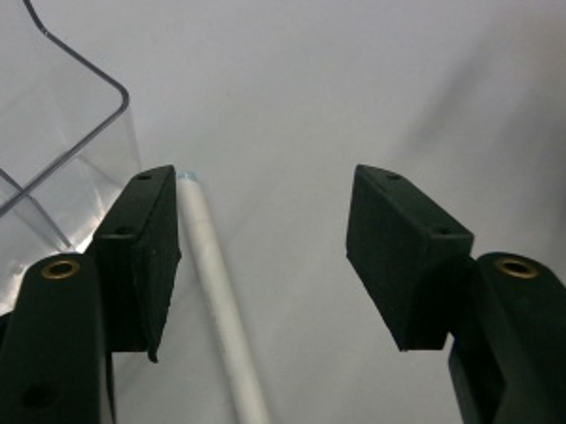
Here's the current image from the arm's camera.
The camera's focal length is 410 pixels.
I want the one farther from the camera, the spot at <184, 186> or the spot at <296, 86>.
The spot at <296, 86> is more distant.
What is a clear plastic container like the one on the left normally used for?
It is normally used for holding or storing things.
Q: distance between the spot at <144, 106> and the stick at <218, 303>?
Around 12.4 centimetres.
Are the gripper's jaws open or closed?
The gripper's jaws are open.
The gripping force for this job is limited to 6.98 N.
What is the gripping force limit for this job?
6.98 N
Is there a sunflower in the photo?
No, there is no sunflower in view.
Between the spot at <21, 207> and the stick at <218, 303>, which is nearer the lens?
That's the spot at <21, 207>.
